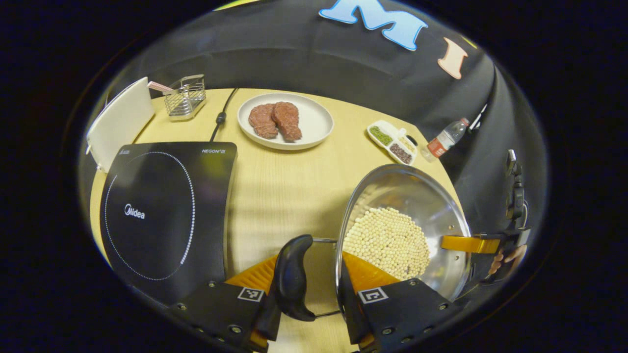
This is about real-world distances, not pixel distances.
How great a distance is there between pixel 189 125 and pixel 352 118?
40.8cm

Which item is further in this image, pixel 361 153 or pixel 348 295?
pixel 361 153

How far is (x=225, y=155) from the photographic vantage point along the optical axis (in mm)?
171

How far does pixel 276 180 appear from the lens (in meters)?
0.226

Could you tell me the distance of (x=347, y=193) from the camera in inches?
10.10

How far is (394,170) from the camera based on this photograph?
7.75 inches

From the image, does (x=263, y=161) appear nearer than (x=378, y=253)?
No

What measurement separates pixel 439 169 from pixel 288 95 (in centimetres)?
57.0

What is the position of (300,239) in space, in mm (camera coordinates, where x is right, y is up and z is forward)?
(-11, -59, 129)

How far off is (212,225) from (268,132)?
19.2 cm

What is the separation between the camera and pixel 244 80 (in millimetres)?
324

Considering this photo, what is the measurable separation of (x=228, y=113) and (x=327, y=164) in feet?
0.801

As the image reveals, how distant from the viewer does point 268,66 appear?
30.1cm

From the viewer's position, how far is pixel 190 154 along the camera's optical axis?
155 mm

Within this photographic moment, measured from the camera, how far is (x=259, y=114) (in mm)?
264

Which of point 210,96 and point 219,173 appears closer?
point 219,173

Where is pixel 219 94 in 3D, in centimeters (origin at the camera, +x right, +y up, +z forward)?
(-24.9, 25.8, 30.0)
